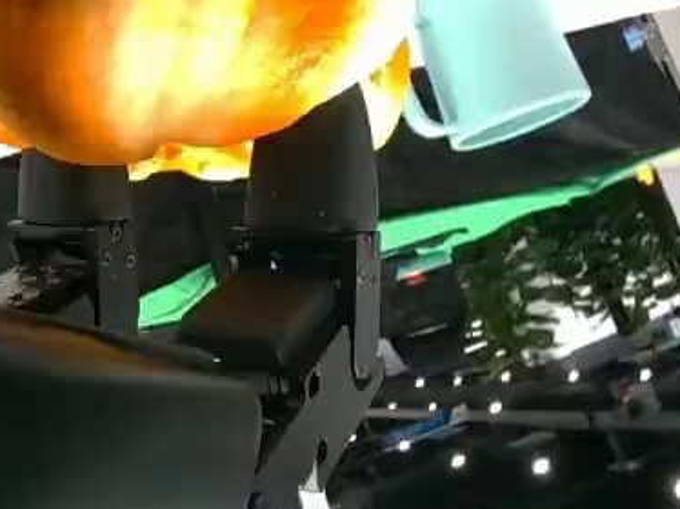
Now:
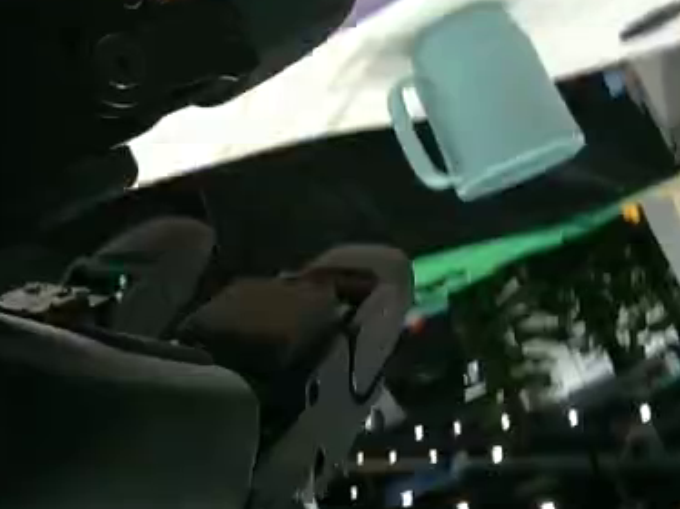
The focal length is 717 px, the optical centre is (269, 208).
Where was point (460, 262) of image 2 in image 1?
[464, 219]
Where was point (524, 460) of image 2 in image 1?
[521, 415]
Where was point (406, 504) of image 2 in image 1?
[403, 451]
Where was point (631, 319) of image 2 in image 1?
[638, 282]
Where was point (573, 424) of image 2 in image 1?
[573, 381]
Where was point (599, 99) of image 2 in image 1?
[616, 54]
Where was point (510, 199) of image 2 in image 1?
[517, 155]
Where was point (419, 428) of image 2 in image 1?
[419, 380]
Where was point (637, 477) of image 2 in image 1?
[632, 437]
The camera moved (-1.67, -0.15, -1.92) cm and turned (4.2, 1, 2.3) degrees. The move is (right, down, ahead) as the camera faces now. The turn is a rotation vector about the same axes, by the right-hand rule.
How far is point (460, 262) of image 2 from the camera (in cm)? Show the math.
Match in image 1: (464, 219)
Lens distortion: small
With the camera's turn undone = (464, 219) rotated by (-4.2, -1, -2.3) degrees = (453, 264)
Shift in x = 453 − 460 = -7 px, too small to triangulate
Estimated depth ≈ 101.7 cm
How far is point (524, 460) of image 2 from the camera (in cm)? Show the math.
Match in image 1: (521, 415)
Lens distortion: small
With the camera's turn undone = (521, 415) rotated by (-4.2, -1, -2.3) degrees = (522, 461)
Shift in x = 522 − 524 = -2 px, too small to triangulate
Estimated depth ≈ 432.5 cm
